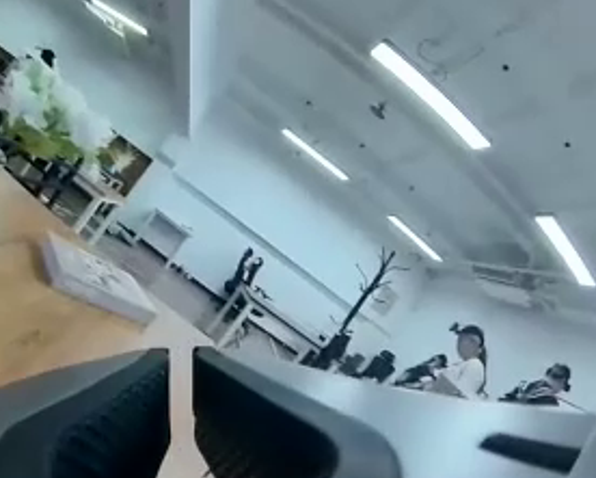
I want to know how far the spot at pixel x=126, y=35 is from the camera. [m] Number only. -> 4.55
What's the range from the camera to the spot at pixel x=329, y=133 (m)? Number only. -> 5.56
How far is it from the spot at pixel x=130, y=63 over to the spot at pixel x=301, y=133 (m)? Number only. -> 3.43
